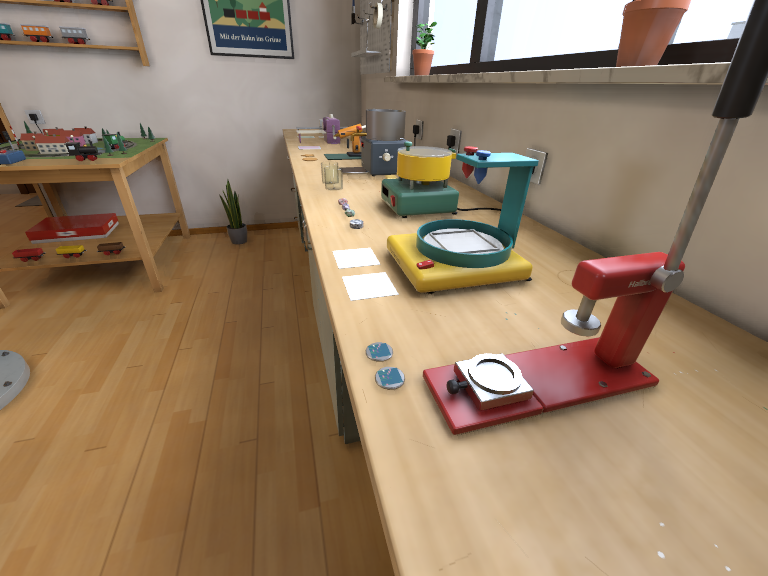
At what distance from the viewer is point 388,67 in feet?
6.540

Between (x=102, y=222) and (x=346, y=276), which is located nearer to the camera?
(x=346, y=276)

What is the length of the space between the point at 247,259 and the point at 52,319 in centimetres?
110.5

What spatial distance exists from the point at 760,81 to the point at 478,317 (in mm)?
377

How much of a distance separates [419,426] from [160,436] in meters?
1.304

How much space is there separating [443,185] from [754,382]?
2.407ft

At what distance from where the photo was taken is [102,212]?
2.668 metres

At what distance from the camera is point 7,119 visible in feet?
7.403

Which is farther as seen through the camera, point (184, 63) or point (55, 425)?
point (184, 63)

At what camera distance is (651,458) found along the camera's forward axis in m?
0.344

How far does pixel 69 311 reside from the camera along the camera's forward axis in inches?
75.65

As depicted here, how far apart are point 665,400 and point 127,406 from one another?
170.3cm

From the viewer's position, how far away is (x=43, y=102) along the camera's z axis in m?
2.268

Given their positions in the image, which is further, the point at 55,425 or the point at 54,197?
the point at 54,197

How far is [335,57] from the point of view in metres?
2.584

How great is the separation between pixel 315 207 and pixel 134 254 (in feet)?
5.494

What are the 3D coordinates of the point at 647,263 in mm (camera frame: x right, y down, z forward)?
(277, -26, 362)

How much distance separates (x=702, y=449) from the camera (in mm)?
355

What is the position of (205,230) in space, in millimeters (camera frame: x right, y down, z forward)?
(-1514, -488, 2925)

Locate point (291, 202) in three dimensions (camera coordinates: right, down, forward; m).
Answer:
(-0.810, -0.749, 3.021)

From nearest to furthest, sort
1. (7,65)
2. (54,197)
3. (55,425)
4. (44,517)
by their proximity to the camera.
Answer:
(44,517) → (55,425) → (7,65) → (54,197)

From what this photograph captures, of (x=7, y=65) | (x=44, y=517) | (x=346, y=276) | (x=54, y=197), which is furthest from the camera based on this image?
(x=54, y=197)

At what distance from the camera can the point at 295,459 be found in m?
1.204
